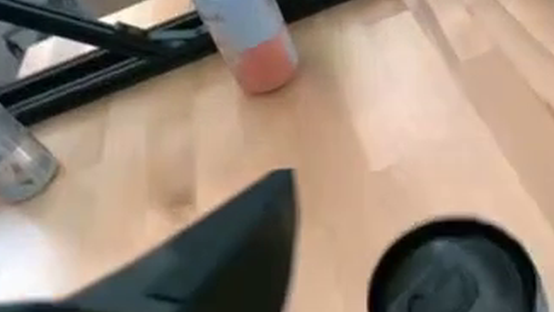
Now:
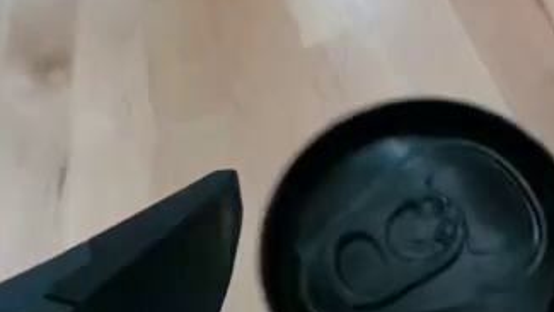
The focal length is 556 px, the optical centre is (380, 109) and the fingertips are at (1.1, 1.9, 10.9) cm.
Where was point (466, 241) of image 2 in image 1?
[478, 293]
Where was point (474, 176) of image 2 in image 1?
[483, 261]
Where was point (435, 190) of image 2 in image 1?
[460, 269]
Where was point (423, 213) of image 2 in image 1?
[455, 281]
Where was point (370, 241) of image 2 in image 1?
[426, 298]
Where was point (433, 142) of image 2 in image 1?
[461, 244]
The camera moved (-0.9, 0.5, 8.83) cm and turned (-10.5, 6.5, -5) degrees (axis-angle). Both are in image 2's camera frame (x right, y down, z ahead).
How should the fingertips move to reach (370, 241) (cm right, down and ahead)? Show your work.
In image 1: (426, 298)
Lens distortion: small
Corrected for the turn = (426, 298) rotated by (10.5, -6.5, 5) degrees = (351, 190)
Parallax in y = 190 - 241 = -51 px
Pixels from centre = 190 - 109 = 81 px
Depth = (focal length * move down - pixels from centre * move ahead) / parallax = (556 * 0.5 - 81 * 8.83) / (-51) = (278 - 715.23) / (-51) = -437.23 / (-51) = 8.6 cm
Right of the camera = (x - centre x) * depth / focal length = (370 - 380) * 8.6 / 556 = -0.2 cm
Down from the camera = (y - centre y) * depth / focal length = (241 - 109) * 8.6 / 556 = 2.0 cm
From the fingertips = (right, down, depth) - fingertips = (-0.2, 2.0, 8.6) - (1.1, 1.9, 10.9) = (-1.3, 0.1, -2.3) cm
Between the fingers? yes
